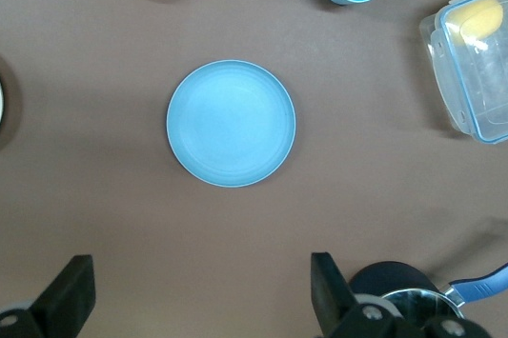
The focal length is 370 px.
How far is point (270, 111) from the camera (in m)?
0.584
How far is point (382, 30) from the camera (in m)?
0.567
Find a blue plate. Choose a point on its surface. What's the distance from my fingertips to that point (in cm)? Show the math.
Where the fingertips would meet: pixel (204, 258), depth ≈ 16.4 cm
Blue plate: pixel (231, 115), depth ≈ 58.7 cm
Ahead = object depth − fingertip depth = 58.7 − 16.4 = 42.3 cm
Right of the fingertips ≈ 1.5 cm
Down from the fingertips ≈ -7.3 cm
Distance = √(ahead² + right² + down²) = √(42.3² + 1.5² + (-7.3)²) = 43.0 cm
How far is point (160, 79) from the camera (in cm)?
58.9
